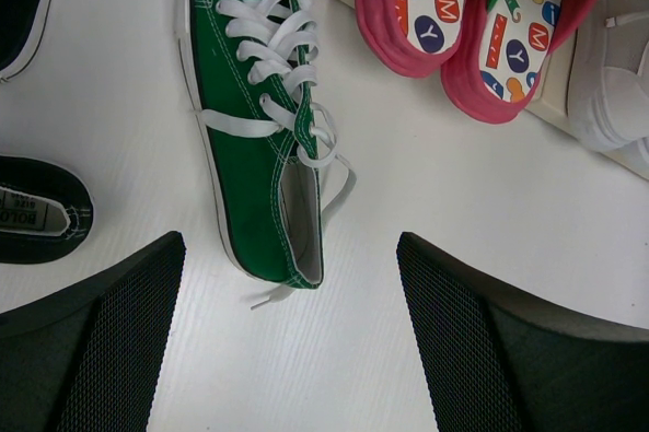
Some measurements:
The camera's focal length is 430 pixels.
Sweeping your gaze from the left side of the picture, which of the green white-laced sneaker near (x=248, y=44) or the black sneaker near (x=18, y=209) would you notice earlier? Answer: The black sneaker
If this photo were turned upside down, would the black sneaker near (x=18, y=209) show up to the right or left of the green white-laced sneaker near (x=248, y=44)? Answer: Right
